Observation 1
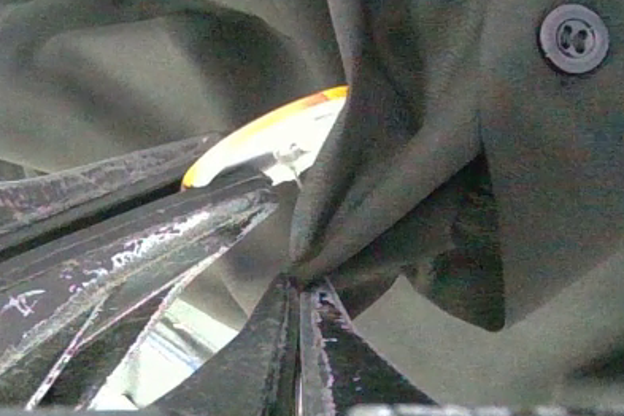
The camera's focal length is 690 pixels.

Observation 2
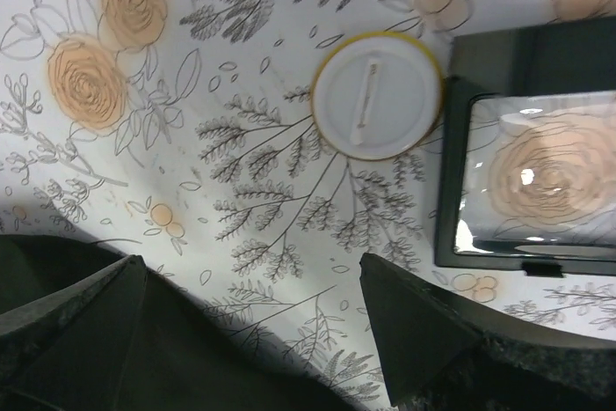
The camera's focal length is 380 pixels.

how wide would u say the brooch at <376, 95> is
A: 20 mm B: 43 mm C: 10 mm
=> B: 43 mm
